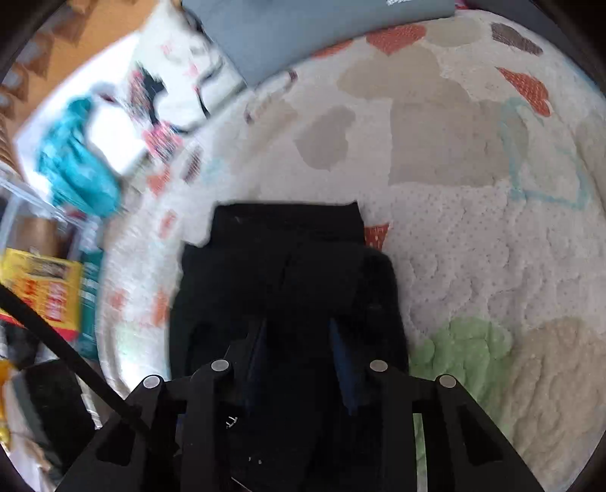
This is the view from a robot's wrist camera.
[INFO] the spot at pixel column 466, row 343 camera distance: 4 in
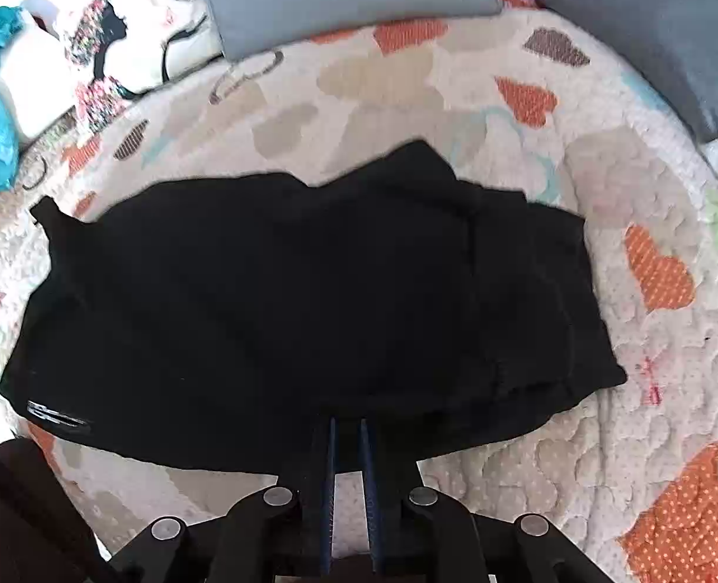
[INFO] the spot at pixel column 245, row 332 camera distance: 7 in
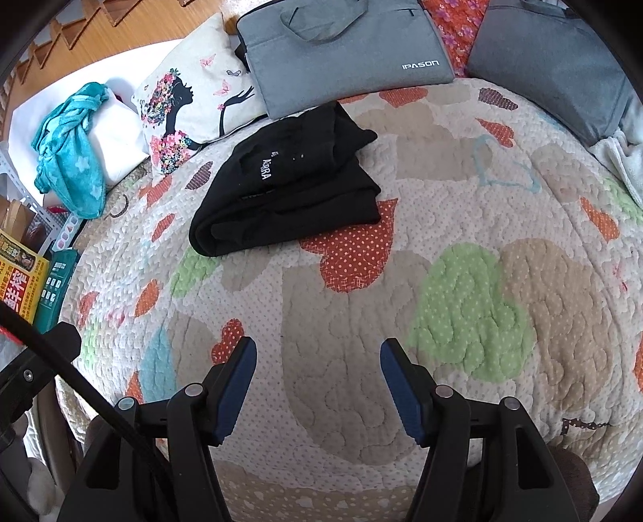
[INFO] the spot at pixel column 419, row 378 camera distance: 3 in
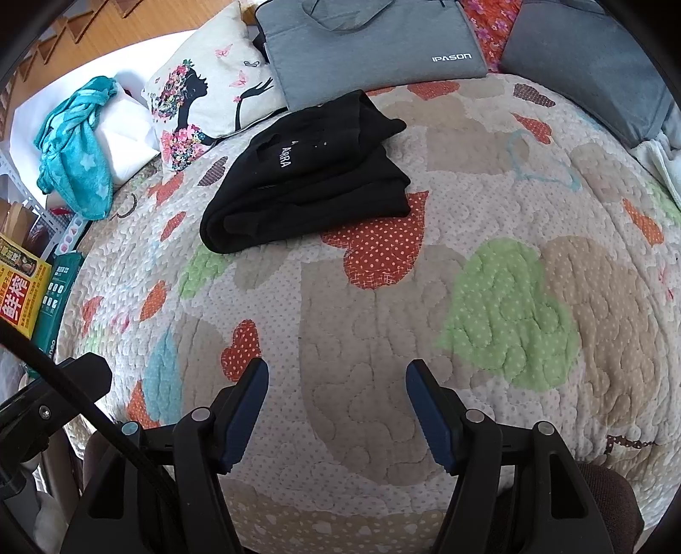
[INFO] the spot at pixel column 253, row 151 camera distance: 9 in
